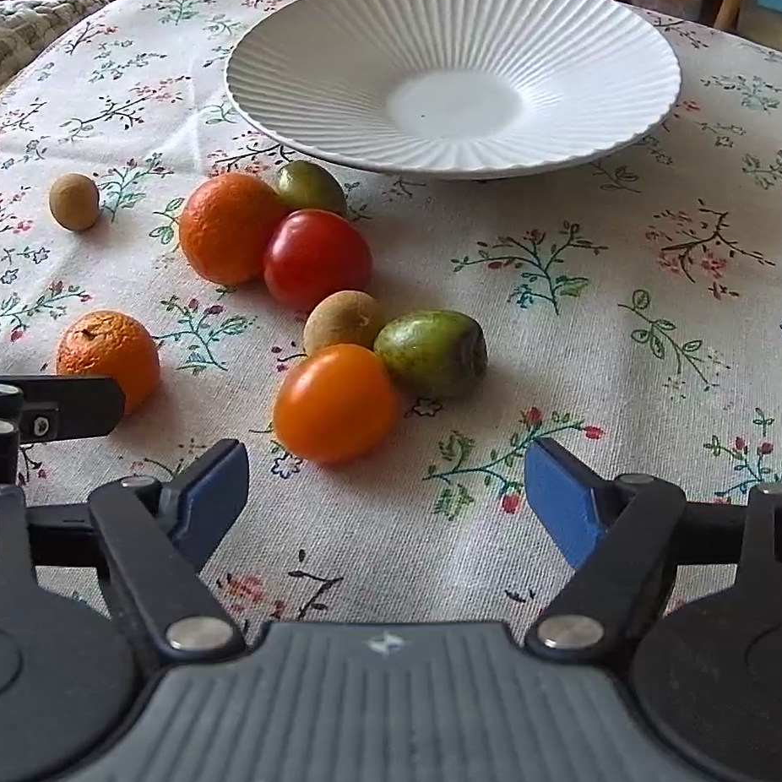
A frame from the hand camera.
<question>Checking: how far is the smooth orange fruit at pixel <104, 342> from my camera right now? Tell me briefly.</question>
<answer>0.19 m from the camera.</answer>
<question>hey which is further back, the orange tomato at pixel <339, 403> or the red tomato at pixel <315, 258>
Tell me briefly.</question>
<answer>It's the red tomato.</answer>
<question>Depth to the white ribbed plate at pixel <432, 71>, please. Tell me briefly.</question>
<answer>The camera is 0.32 m from the white ribbed plate at pixel <432, 71>.</answer>
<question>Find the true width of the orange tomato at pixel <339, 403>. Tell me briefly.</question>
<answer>Probably around 0.04 m.</answer>
